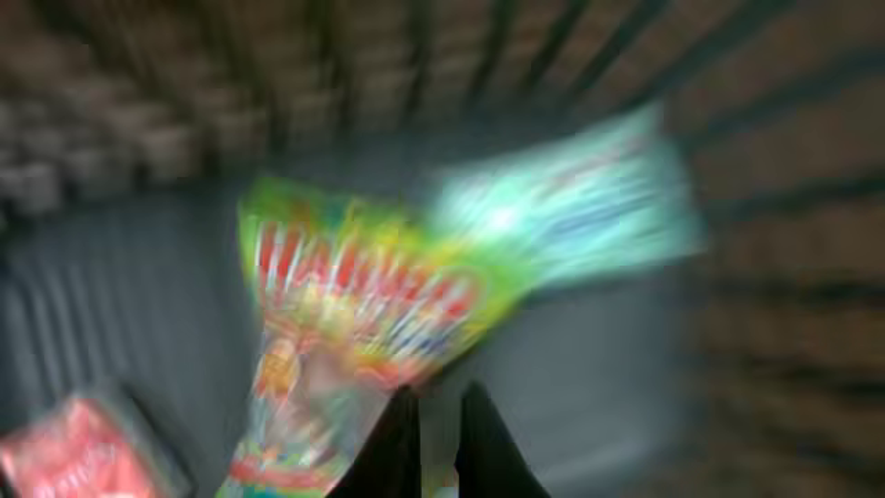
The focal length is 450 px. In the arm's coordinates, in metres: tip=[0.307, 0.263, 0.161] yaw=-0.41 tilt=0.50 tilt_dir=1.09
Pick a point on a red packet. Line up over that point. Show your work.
Red packet: at (69, 450)
Spot straight below the gripper: (430, 324)
Offset right in the picture ≈ -0.168 m
Offset up in the picture ≈ -0.058 m
Picture right, in the arm's axes = (cos(yaw), sin(yaw)) = (cos(-0.41), sin(-0.41)) = (0.917, -0.399)
Picture up, in the arm's axes = (-sin(yaw), cos(yaw)) = (0.399, 0.917)
Move = offset right * picture right + offset up * picture up = -0.168 * (0.917, -0.399) + (-0.058) * (0.399, 0.917) = (-0.177, 0.014) m
Goal = tip + move = (0.307, 0.263) + (-0.177, 0.014) = (0.130, 0.277) m
Length of the move = sqrt((-0.177)^2 + 0.014^2) = 0.178 m
Lined up to begin with (within 0.02 m)? 0.178 >= 0.02, so no
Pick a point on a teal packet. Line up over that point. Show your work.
Teal packet: at (581, 208)
Spot straight below the gripper: (430, 324)
Offset right in the picture ≈ 0.078 m
Offset up in the picture ≈ 0.062 m
Picture right, in the arm's axes = (cos(yaw), sin(yaw)) = (cos(-0.41), sin(-0.41)) = (0.917, -0.399)
Picture up, in the arm's axes = (-sin(yaw), cos(yaw)) = (0.399, 0.917)
Move = offset right * picture right + offset up * picture up = 0.078 * (0.917, -0.399) + 0.062 * (0.399, 0.917) = (0.096, 0.026) m
Goal = tip + move = (0.307, 0.263) + (0.096, 0.026) = (0.403, 0.289) m
Length of the move = sqrt(0.096^2 + 0.026^2) = 0.099 m
Lined up to begin with (within 0.02 m)? 0.099 >= 0.02, so no
